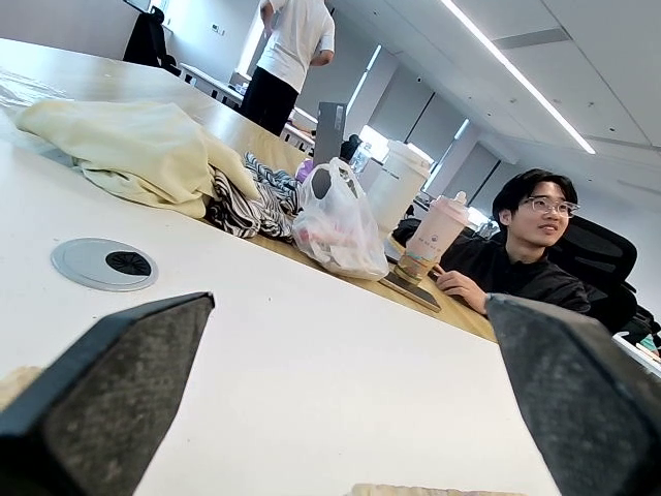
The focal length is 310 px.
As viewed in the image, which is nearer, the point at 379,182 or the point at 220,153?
the point at 220,153

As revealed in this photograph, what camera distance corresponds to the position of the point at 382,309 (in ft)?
1.39

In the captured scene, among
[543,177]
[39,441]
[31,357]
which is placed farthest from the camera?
[543,177]

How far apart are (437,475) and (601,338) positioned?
216mm

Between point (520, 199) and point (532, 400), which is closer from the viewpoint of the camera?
point (532, 400)

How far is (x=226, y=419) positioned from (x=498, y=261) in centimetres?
96.4

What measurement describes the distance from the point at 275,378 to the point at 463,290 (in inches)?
25.48

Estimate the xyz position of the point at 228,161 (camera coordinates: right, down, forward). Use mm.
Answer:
(-140, -138, 391)

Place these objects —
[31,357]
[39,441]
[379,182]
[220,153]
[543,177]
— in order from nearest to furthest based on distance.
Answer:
[39,441]
[31,357]
[220,153]
[379,182]
[543,177]

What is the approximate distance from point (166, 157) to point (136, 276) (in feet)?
0.51

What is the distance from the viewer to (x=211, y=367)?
20.2 centimetres

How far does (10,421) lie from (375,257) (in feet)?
1.59

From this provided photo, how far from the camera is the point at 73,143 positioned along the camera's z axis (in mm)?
303

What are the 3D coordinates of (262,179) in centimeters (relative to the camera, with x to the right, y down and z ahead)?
(-16.7, -19.9, 66.9)

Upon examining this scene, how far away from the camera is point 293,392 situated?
0.728 feet

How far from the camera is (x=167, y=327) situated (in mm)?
69

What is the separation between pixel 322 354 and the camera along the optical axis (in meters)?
0.28

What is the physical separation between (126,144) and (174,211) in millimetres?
76

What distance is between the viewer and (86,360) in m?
0.05

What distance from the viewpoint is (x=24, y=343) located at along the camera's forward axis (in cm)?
15.3

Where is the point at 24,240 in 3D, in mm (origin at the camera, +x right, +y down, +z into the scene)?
(-210, -21, 206)

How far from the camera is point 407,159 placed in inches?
22.27
